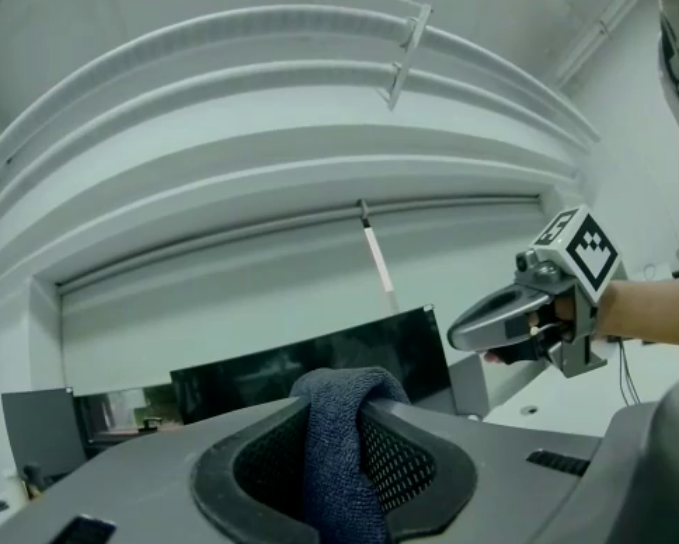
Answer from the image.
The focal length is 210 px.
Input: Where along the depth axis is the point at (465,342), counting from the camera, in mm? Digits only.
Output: 200
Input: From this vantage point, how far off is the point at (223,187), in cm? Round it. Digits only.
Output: 76
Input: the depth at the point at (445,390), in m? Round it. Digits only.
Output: 0.45
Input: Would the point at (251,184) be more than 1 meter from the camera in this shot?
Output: No.
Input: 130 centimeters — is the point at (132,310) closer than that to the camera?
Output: Yes.
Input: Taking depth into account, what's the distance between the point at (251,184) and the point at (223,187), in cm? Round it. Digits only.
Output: 12
